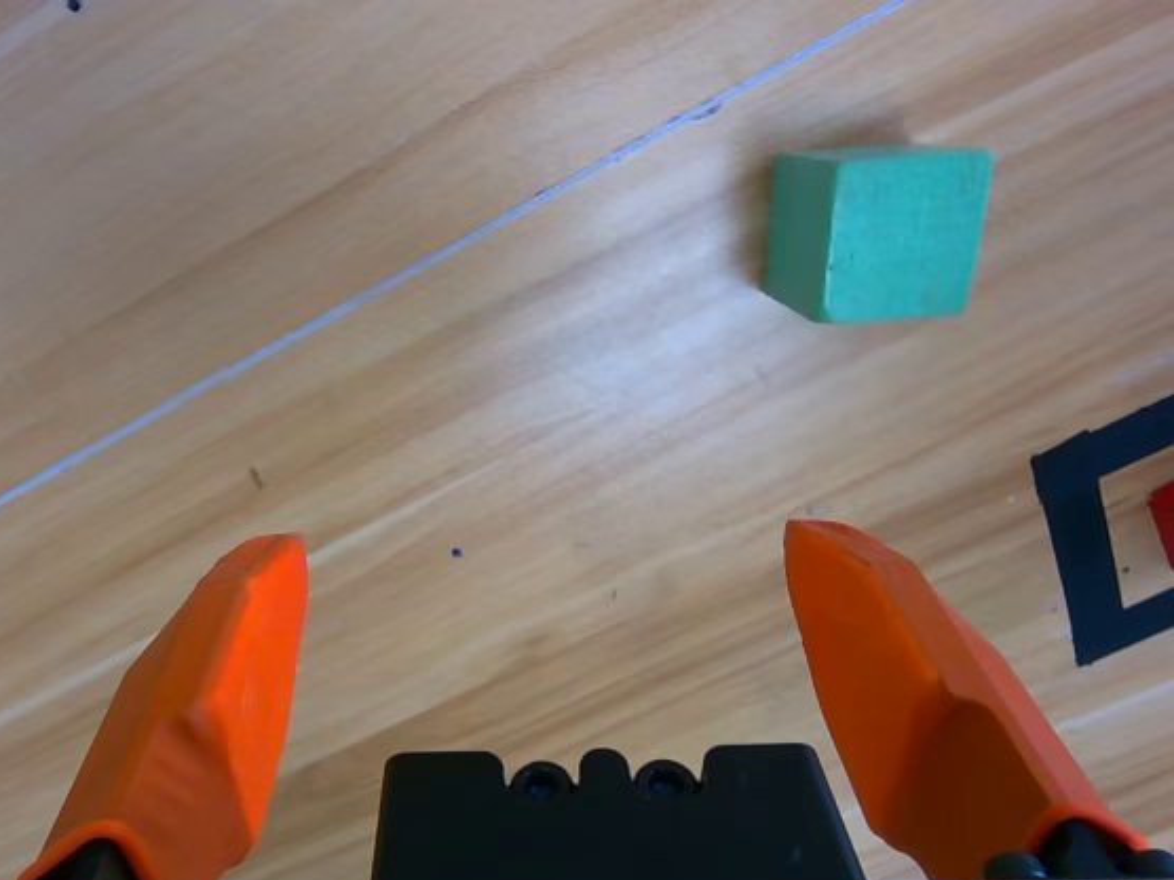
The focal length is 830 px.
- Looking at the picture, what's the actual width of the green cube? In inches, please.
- about 2.1 inches
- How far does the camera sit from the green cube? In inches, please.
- about 8.0 inches
